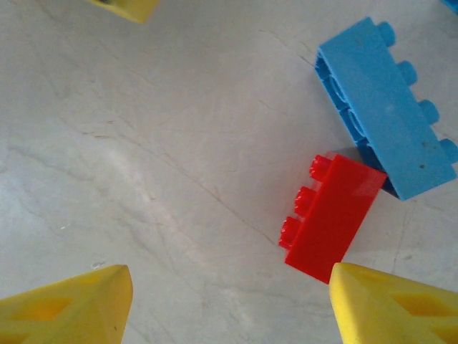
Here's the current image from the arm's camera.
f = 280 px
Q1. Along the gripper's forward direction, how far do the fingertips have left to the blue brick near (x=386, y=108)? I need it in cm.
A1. Roughly 3cm.

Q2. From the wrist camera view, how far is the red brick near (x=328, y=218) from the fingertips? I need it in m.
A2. Roughly 0.04m.

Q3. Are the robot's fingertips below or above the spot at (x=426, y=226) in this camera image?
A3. Below.

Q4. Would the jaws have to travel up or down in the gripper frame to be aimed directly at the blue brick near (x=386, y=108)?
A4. Up.

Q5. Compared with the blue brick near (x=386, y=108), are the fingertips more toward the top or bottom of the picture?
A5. Bottom.

